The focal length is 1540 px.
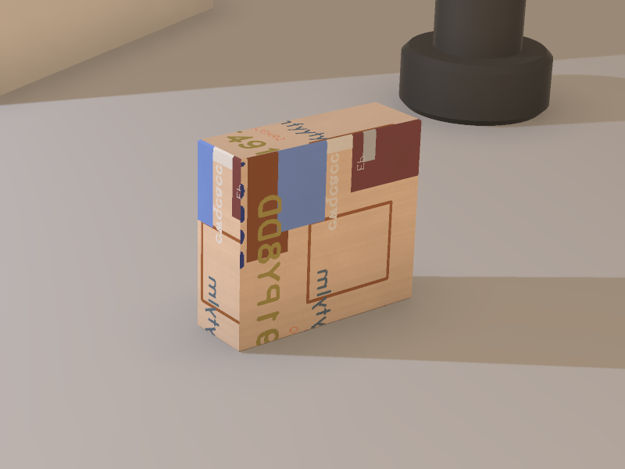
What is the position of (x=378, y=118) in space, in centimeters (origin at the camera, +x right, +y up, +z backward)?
(2.6, 4.7, -61.9)

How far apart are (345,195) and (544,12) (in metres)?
0.553

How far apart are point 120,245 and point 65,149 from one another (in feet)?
0.442

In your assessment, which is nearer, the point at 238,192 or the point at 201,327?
the point at 238,192

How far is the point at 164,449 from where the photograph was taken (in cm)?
52.9

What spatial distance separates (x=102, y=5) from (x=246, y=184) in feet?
1.425

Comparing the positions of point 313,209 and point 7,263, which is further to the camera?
point 7,263

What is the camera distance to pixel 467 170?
0.799 m

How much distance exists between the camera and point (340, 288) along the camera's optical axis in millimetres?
621

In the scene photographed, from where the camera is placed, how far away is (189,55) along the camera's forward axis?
38.86 inches

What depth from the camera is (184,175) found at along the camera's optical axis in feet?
2.562

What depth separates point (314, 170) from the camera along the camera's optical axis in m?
0.592

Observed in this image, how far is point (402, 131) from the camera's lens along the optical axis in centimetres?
61.5

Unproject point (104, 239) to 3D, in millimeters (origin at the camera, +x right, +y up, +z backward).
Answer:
(-95, -2, -700)

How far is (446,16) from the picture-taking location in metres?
0.871

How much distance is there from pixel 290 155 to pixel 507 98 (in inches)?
12.06

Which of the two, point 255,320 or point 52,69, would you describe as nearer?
point 255,320
